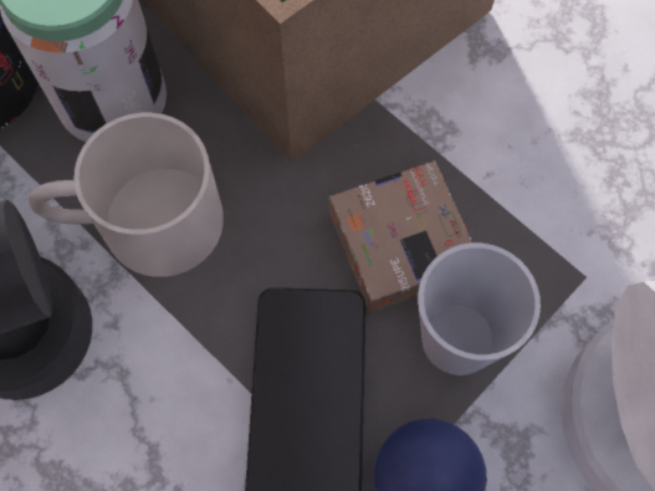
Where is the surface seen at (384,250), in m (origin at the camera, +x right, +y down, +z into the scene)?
(0.037, 0.003, 0.586)

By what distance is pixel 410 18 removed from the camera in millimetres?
593

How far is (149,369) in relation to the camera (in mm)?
590

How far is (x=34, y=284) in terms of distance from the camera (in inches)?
19.32

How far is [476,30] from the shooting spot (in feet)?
2.240

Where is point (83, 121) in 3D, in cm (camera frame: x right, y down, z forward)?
(-16.4, -8.4, 60.7)

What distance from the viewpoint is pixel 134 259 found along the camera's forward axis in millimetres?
581

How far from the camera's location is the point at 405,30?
603 mm

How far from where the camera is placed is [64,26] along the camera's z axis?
0.512m

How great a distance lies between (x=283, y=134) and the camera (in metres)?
0.611

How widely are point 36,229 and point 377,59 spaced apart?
0.262 meters

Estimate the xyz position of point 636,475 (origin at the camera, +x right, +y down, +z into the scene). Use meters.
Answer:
(0.185, 0.137, 0.531)

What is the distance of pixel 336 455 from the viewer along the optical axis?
56.0cm
